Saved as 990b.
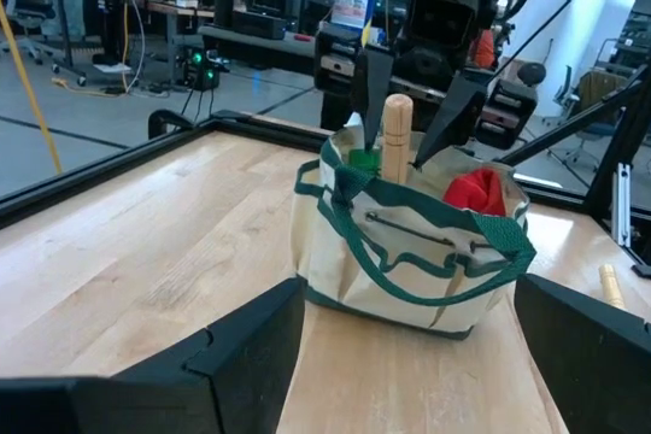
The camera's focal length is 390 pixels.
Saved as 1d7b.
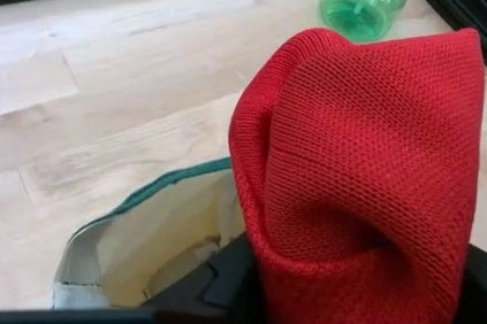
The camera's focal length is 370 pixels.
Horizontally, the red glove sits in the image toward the right.
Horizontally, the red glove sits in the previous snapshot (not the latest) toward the right.
